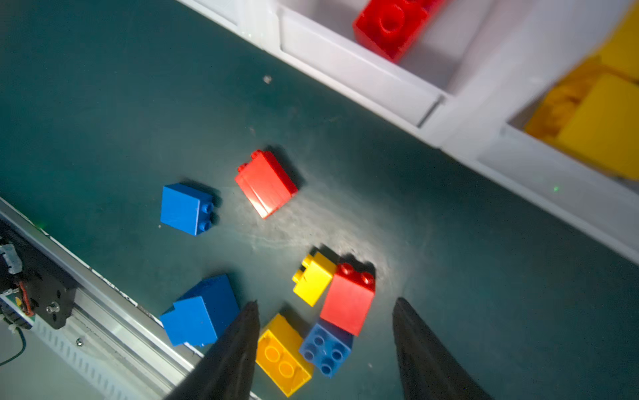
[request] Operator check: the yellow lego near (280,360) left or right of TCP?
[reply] left
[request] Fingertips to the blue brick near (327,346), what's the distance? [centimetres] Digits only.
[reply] 10.5
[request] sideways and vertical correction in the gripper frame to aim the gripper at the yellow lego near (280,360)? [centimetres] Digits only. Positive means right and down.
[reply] (-3.1, 11.4)
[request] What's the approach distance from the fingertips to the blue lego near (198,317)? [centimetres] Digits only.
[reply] 6.0
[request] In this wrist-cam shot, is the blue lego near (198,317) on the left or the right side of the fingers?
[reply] left
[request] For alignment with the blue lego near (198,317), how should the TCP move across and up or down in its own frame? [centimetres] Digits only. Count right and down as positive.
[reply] (-9.9, 8.5)
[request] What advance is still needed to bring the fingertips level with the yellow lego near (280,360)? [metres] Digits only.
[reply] 0.044
